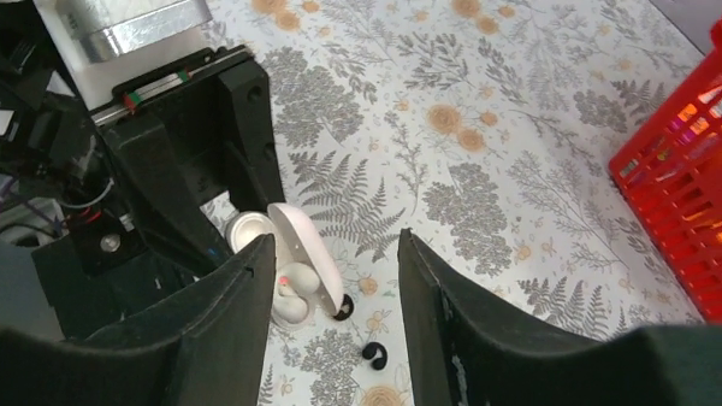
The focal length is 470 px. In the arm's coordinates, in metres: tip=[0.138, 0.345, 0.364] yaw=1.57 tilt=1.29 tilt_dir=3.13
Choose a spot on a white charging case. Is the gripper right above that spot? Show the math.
White charging case: pixel (299, 241)
Going straight down, the gripper lands at: (333, 299)
Gap right in the picture ≈ -0.017 m
Gap up in the picture ≈ 0.024 m
Picture right, in the arm's axes = (cos(yaw), sin(yaw)) = (cos(1.57), sin(1.57)) = (0.001, 1.000)
Picture up, in the arm's axes = (-sin(yaw), cos(yaw)) = (-1.000, 0.001)
Move = gap right · picture right + gap up · picture up = -0.017 · (0.001, 1.000) + 0.024 · (-1.000, 0.001) = (-0.024, -0.017) m
New position = tip + move = (0.138, 0.345) + (-0.024, -0.017) = (0.114, 0.328) m
Length of the move = √((-0.024)² + (-0.017)²) = 0.029 m
Lined up (within 0.02 m)? 0.029 ≥ 0.02, so no
